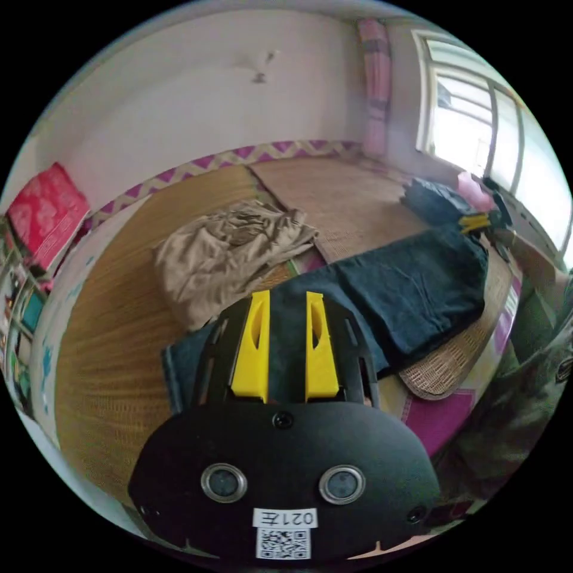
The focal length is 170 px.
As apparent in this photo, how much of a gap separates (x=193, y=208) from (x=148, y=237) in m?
0.270

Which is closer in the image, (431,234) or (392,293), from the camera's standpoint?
(392,293)

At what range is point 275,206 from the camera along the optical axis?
652 millimetres

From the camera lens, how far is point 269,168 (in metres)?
1.174

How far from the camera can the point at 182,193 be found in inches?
37.75

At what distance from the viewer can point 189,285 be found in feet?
1.018

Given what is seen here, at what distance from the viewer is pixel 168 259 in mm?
355

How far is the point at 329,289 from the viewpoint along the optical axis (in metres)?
0.343

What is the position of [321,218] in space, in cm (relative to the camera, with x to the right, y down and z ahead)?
(11.5, -25.6, 56.0)

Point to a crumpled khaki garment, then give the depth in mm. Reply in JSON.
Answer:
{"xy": [226, 250], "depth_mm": 399}

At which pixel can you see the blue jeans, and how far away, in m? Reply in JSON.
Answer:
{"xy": [412, 286], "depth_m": 0.345}

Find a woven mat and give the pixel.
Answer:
(107, 333)

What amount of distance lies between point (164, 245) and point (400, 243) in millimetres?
708

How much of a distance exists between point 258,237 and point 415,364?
43.2 cm

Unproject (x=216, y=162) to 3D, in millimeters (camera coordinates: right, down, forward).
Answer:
(-741, -1314, 1324)

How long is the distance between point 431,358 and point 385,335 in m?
0.121

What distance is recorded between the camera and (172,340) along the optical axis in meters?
0.288

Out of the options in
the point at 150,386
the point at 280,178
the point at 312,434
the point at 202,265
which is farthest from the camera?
the point at 280,178

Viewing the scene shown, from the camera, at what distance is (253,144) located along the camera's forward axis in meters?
1.318

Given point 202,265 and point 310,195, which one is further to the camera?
point 310,195
